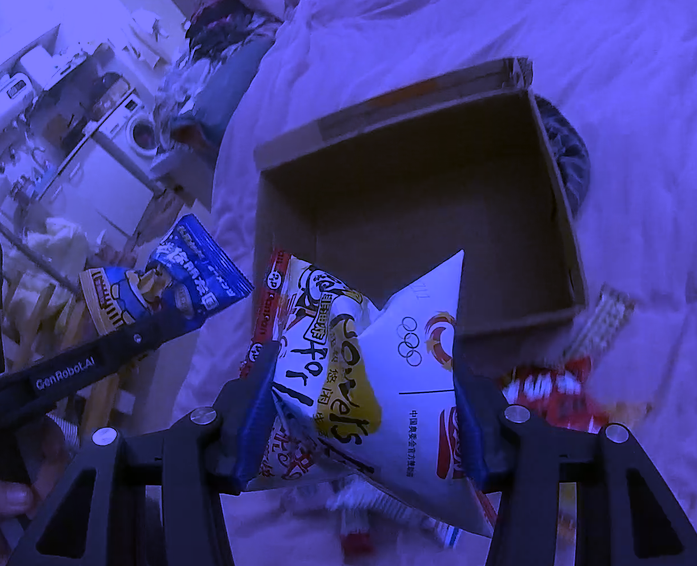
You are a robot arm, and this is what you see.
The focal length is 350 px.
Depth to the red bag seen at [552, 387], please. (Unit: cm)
Measured from the camera, the red bag seen at [552, 387] is 19.5 centimetres away.
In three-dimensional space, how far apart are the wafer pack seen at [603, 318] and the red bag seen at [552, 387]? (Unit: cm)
As the crow flies, the wafer pack seen at [603, 318] to the red bag seen at [552, 387] is 9.6 centimetres.
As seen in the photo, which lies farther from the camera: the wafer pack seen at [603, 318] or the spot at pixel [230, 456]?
Between the spot at pixel [230, 456] and the wafer pack seen at [603, 318], the one that lies farther from the camera is the wafer pack seen at [603, 318].
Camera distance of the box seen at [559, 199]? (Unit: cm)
Along the camera's viewing axis, the box seen at [559, 199] is 21.6 centimetres out.
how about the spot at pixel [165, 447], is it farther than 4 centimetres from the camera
Yep
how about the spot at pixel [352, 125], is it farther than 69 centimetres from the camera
Nope
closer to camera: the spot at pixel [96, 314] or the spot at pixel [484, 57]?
Of the spot at pixel [96, 314] and the spot at pixel [484, 57], nearest the camera position is the spot at pixel [96, 314].
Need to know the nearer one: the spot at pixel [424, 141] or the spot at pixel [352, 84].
For the spot at pixel [424, 141] versus the spot at pixel [352, 84], closer to the camera is the spot at pixel [424, 141].
